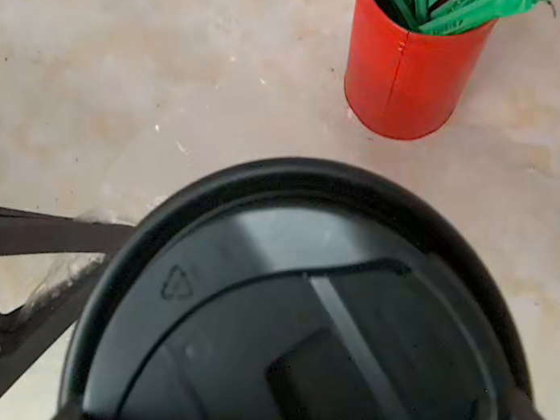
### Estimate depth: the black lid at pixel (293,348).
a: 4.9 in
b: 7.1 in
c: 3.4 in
c

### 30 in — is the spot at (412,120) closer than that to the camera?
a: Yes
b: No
a

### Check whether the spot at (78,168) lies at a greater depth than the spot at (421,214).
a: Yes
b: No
a

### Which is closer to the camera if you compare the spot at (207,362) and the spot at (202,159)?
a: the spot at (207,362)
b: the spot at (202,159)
a

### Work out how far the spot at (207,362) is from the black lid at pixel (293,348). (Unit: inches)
0.5 in

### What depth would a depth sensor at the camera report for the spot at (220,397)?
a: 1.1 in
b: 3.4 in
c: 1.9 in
b

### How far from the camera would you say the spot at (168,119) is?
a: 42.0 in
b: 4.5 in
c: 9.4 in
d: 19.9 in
d

